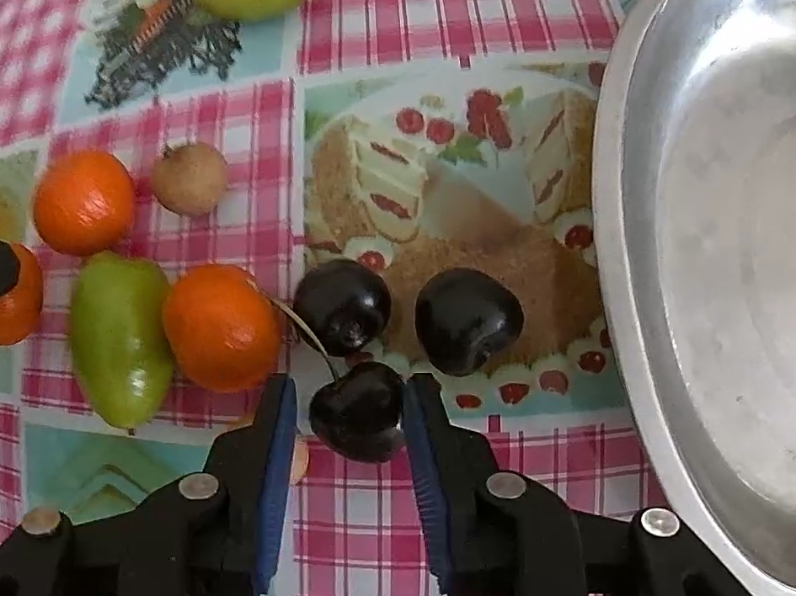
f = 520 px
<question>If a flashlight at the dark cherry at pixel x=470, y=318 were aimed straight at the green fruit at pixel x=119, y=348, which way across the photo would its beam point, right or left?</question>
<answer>left</answer>
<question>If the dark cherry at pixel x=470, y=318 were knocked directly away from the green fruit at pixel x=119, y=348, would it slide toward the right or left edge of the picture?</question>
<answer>right</answer>
